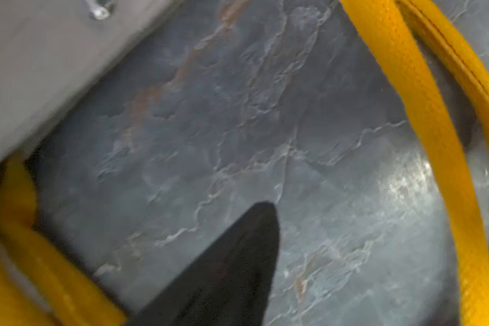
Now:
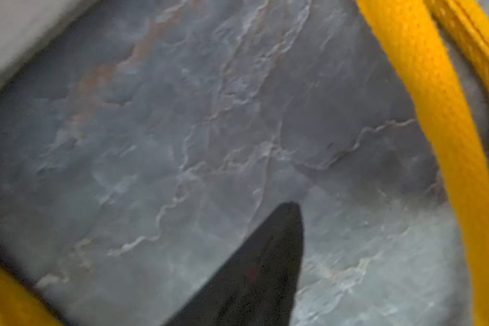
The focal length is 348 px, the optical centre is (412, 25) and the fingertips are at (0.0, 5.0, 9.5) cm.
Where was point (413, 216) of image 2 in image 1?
[408, 202]
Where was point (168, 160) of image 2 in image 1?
[204, 163]
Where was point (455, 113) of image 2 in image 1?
[434, 109]
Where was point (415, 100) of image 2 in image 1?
[404, 102]
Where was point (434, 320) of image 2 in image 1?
[429, 294]
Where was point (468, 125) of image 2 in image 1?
[445, 120]
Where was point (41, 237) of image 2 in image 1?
[99, 232]
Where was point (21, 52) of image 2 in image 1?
[90, 78]
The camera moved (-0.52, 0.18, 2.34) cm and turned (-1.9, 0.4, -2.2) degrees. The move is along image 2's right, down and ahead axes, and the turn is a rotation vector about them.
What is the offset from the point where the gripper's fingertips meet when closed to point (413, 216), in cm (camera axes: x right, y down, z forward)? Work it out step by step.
Match in image 1: (408, 202)
Lens distortion: small
Corrected for the turn = (408, 202) rotated by (1.9, -0.4, 2.2) degrees = (399, 187)
Parallax in y = 187 − 216 = -29 px
Pixels from centre = 187 − 25 = 162 px
Depth = (focal length × move down − pixels from centre × move ahead) / parallax = (348 × 0.18 − 162 × 2.34) / (-29) = (62.64 − 379.08) / (-29) = -316.44 / (-29) = 10.9 cm
Right of the camera ≈ 0.0 cm
Down from the camera ≈ 5.6 cm
Offset = (right, down, depth) − fingertips = (0.0, 5.6, 10.9) − (0.0, 5.0, 9.5) = (0.0, 0.6, 1.4) cm
Is that point where the fingertips would close? maybe
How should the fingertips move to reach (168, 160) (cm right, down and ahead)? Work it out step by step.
Match in image 1: (204, 163)
Lens distortion: small
Corrected for the turn = (204, 163) rotated by (1.9, -0.4, 2.2) degrees = (198, 142)
Parallax in x = 198 − 168 = 30 px
Pixels from centre = 198 − 412 = -214 px
Depth = (focal length × move right − pixels from centre × move ahead) / parallax = (348 × (-0.52) − (-214) × 2.34) / 30 = (-180.96 − (-500.76)) / 30 = 319.8 / 30 = 10.7 cm
Right of the camera ≈ -7.5 cm
Down from the camera ≈ 3.9 cm
Offset = (right, down, depth) − fingertips = (-7.5, 3.9, 10.7) − (0.0, 5.0, 9.5) = (-7.5, -1.1, 1.2) cm
Is that point where the fingertips would close? no
